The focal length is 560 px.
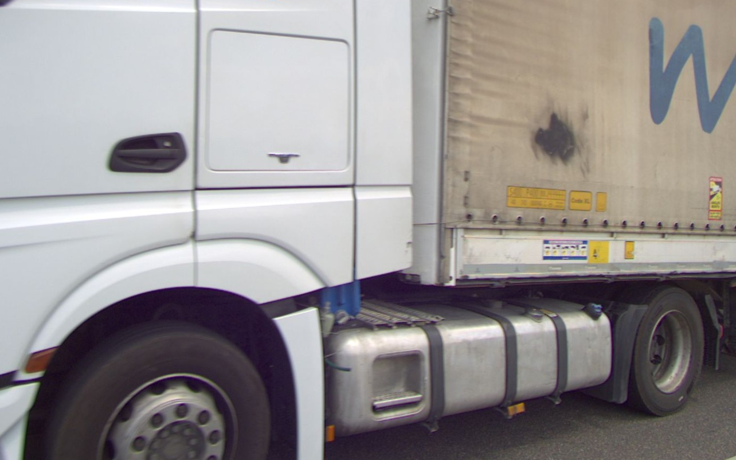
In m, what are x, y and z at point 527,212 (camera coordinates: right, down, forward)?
(0.96, -0.10, 3.54)

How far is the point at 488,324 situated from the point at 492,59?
1.55 meters

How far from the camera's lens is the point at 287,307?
8.39 ft

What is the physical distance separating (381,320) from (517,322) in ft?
3.35

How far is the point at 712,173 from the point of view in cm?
455

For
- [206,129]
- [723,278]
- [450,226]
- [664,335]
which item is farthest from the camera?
[723,278]

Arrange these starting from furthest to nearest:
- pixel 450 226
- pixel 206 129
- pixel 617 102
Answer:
pixel 617 102, pixel 450 226, pixel 206 129

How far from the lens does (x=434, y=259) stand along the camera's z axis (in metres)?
3.03

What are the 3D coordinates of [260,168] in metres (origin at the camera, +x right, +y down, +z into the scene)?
(-0.48, -0.26, 2.47)

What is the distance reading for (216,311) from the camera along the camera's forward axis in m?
2.36

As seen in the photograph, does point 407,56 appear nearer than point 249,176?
No

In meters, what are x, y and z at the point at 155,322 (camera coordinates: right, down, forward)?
(-0.86, 0.36, 2.23)

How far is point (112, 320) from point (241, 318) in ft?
1.74

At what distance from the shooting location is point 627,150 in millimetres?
3987

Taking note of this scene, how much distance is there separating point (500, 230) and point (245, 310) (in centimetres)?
159

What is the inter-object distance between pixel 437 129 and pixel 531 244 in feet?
3.35

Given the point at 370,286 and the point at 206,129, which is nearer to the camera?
the point at 206,129

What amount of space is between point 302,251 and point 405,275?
24.5 inches

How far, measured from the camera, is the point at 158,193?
2248 mm

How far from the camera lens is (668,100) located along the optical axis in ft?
13.9

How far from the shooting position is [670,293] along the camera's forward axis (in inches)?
180

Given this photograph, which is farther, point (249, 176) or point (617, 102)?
point (617, 102)

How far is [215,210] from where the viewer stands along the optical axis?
238 centimetres
